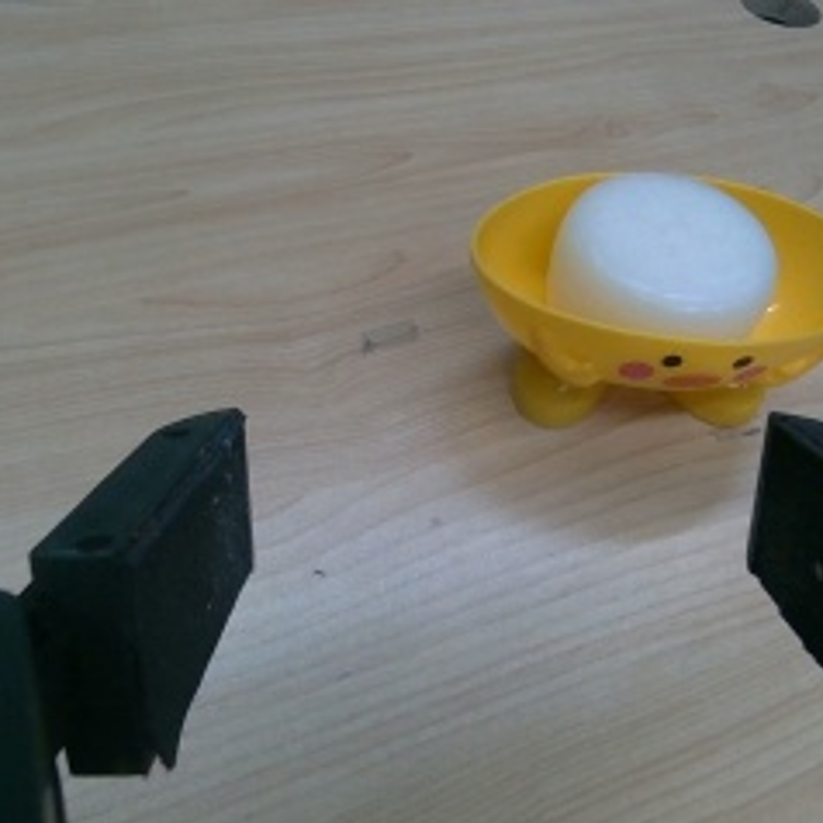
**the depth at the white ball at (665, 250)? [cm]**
~21.4 centimetres

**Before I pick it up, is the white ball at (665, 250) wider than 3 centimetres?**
yes

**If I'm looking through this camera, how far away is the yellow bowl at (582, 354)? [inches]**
~8.5 inches

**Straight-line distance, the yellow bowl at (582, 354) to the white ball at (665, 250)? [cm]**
~3.8 centimetres

